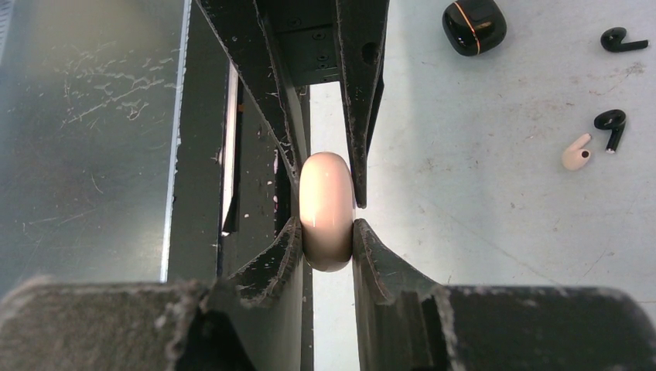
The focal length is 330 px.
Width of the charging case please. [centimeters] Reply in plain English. Close to 2.3 cm.
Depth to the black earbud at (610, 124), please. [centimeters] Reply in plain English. 24.3 cm or so.
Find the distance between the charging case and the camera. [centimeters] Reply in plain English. The depth is 13.4 cm.
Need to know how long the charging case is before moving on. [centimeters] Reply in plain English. Roughly 5.1 cm at its longest.
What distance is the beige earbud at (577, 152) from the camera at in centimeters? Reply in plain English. I'd estimate 24.0 cm.
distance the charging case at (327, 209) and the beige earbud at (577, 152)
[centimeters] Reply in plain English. Just about 21.2 cm.
